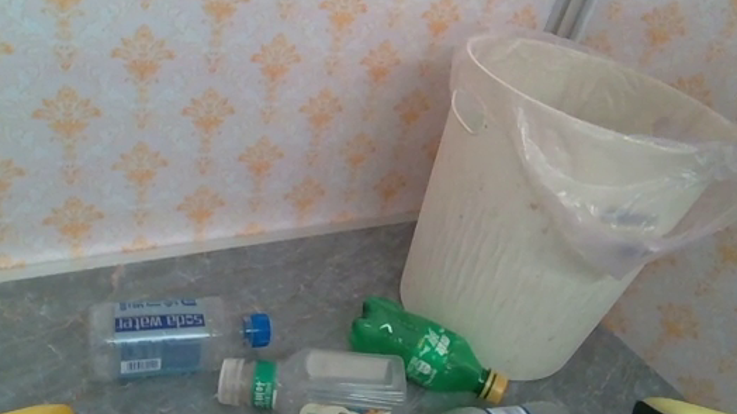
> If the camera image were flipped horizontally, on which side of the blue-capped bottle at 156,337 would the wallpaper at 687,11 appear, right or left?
Left
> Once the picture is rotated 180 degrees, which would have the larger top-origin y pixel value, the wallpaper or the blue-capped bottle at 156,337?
The wallpaper
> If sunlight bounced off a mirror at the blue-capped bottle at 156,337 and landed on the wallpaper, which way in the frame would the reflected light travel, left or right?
Right
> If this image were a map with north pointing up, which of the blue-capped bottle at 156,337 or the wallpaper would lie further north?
The wallpaper
